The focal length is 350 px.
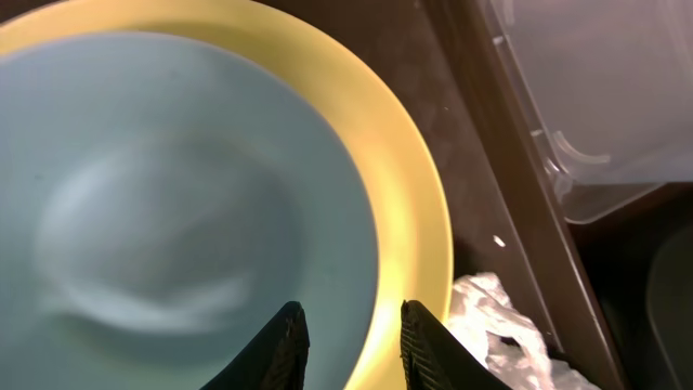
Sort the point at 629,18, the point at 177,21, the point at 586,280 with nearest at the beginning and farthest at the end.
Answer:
1. the point at 177,21
2. the point at 586,280
3. the point at 629,18

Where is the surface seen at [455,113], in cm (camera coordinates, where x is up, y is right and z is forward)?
(3.7, 4.7, 15.6)

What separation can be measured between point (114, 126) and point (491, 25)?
157 millimetres

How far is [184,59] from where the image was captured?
118 mm

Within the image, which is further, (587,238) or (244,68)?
(587,238)

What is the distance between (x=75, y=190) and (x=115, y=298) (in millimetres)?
43

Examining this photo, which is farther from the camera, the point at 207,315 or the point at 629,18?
the point at 629,18

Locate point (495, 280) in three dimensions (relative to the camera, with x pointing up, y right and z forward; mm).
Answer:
(-31, 54, 130)

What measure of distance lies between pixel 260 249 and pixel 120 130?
0.067 metres

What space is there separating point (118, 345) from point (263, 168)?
85mm

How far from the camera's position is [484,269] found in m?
0.154

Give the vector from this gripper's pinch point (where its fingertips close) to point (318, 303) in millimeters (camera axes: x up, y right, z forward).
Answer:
(-7, -11, 37)

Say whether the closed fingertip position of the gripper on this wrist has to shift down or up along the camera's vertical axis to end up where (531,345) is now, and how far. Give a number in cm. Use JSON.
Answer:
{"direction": "down", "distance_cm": 1.8}

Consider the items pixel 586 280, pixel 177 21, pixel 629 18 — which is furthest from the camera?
pixel 629 18

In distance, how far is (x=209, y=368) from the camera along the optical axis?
131mm

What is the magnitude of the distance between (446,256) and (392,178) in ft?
0.119

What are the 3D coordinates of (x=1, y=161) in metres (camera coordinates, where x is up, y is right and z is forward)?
(0.011, -0.115, 0.116)

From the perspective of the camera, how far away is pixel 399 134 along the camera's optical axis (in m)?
0.134

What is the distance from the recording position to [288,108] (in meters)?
0.127

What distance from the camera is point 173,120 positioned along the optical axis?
129 mm

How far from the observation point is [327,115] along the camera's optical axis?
136 mm

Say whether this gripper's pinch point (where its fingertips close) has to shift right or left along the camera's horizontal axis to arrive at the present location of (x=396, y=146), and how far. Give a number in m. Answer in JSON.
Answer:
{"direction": "right", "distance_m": 0.019}

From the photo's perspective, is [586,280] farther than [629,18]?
No

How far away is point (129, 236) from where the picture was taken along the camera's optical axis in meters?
0.132

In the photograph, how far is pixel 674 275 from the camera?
0.409 feet

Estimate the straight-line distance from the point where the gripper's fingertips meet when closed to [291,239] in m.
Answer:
0.048

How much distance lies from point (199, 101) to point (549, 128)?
14.6 cm
